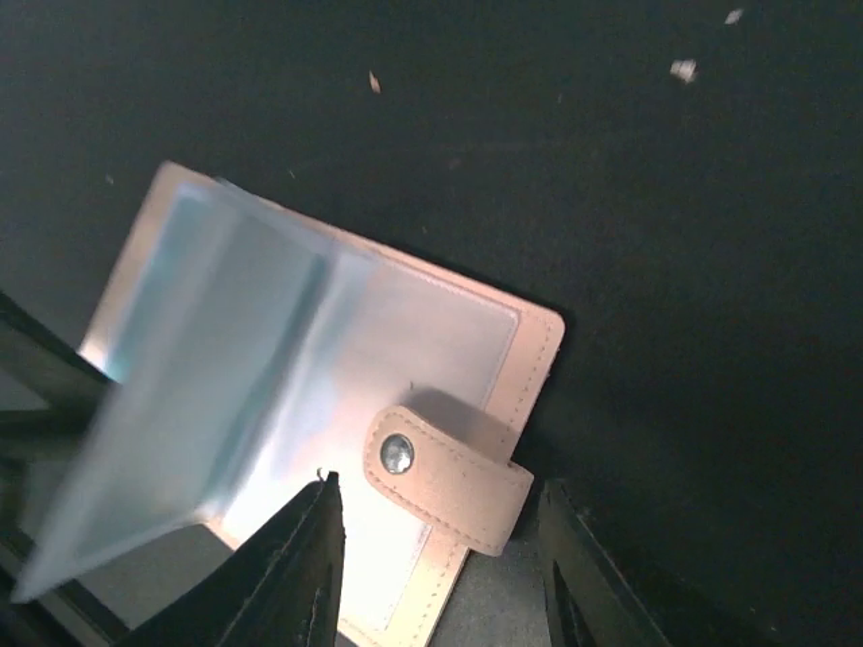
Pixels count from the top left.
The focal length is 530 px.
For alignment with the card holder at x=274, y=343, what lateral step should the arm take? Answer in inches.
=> Left 2.0 in.
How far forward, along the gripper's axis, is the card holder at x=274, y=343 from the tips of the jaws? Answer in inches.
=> 2.8 in.
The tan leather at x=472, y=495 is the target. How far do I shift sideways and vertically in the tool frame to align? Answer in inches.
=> Right 0.3 in / down 1.0 in.
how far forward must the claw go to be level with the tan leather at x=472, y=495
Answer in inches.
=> 1.2 in.
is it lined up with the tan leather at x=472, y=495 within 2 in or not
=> Yes.
